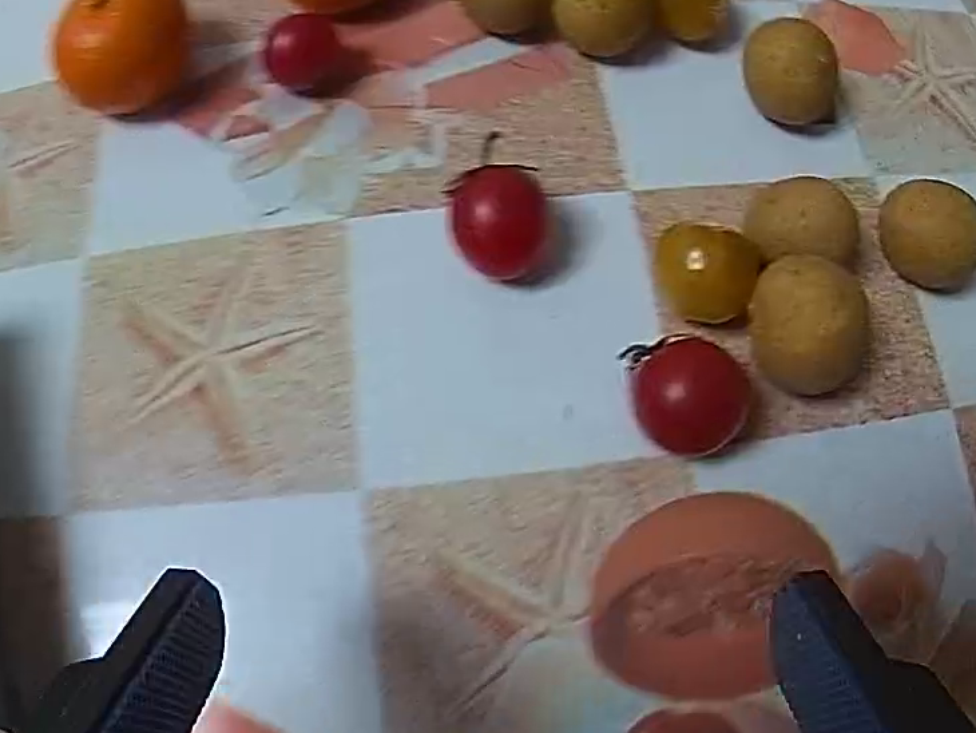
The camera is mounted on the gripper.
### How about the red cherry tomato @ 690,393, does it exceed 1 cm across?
Yes

